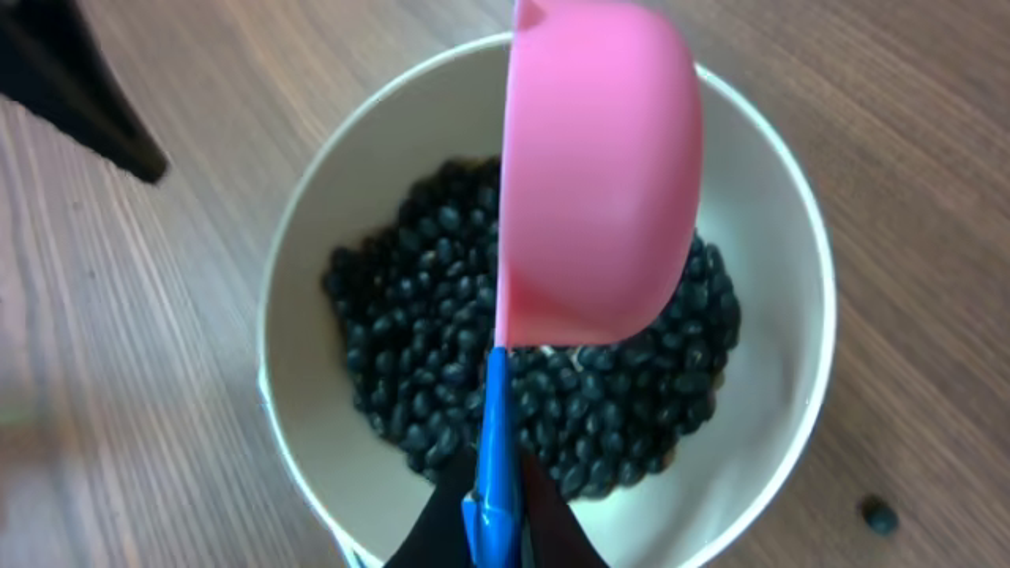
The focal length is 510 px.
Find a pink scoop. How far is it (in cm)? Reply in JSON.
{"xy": [602, 156], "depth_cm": 9.2}
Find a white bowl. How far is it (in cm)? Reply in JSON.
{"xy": [349, 199], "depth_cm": 19.9}
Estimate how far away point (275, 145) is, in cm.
32.7
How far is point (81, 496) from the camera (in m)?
0.317
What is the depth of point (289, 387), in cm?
17.2
